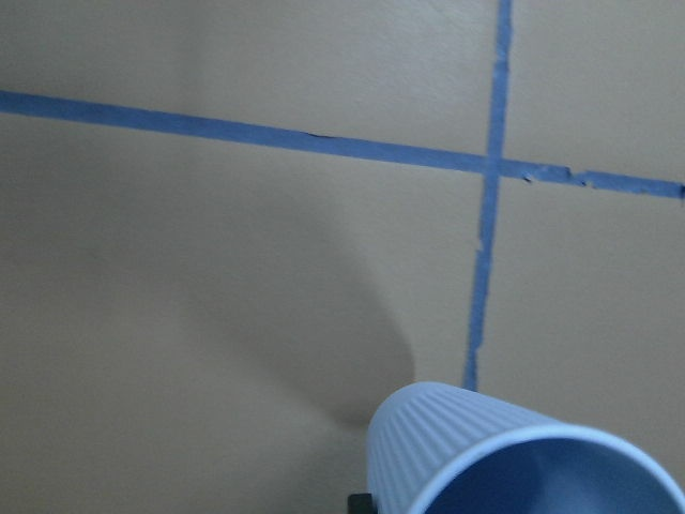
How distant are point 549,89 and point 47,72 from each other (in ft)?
0.853

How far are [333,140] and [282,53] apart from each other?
51 millimetres

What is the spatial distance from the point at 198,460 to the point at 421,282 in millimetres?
145

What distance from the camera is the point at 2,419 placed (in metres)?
0.229

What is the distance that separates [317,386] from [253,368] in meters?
0.034

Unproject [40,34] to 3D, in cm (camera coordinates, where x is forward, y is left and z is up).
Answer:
(23.0, 14.1, 10.5)

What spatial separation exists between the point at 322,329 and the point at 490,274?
9.8 centimetres

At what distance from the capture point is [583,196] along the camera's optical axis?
0.287 m

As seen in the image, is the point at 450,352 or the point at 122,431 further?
the point at 450,352

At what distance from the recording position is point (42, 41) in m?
0.230

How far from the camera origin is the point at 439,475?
167mm

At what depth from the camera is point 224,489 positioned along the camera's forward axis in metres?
0.249

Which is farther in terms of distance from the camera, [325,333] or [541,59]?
[541,59]

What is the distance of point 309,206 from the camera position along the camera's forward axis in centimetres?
25.6

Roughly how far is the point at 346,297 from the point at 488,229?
3.47 inches

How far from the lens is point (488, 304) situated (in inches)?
10.89

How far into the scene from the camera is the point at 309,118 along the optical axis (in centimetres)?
25.5

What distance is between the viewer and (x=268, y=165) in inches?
9.91

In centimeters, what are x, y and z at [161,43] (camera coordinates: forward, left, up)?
(24.1, 8.8, 10.5)

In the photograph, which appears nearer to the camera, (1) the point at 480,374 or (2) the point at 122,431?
(2) the point at 122,431

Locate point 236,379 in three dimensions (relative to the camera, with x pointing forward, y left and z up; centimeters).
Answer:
(25.0, 5.4, -6.0)
